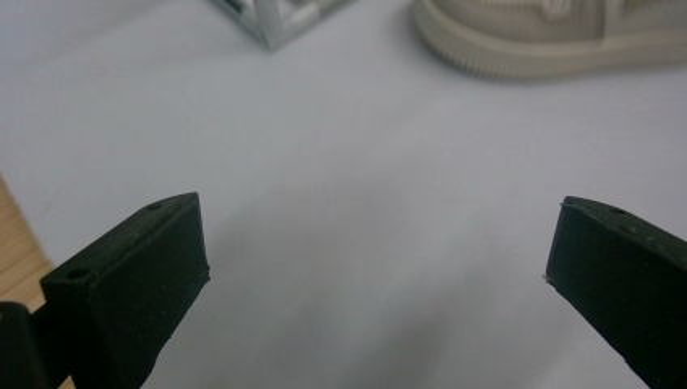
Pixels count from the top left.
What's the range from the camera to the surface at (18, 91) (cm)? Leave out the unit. 18.1
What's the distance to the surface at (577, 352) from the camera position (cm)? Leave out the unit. 11.9
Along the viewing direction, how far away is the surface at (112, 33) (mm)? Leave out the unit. 198
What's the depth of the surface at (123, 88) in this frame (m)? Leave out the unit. 0.180
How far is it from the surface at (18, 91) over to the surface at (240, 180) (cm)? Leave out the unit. 13.5
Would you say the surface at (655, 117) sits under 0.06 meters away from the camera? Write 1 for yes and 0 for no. 0
